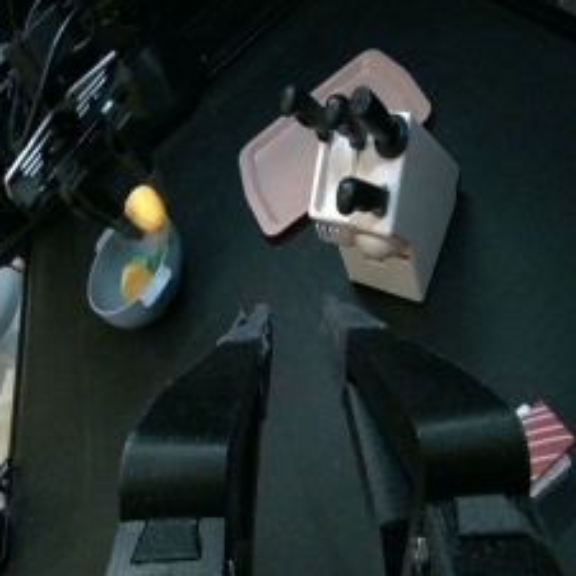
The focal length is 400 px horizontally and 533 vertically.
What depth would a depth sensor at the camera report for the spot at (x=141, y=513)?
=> 2 inches.
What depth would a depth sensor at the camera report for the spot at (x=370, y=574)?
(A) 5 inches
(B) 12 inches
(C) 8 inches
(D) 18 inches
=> (B) 12 inches
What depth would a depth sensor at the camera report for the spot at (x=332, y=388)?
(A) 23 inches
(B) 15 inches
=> (B) 15 inches
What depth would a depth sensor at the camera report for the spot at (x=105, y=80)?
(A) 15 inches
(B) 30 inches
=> (A) 15 inches
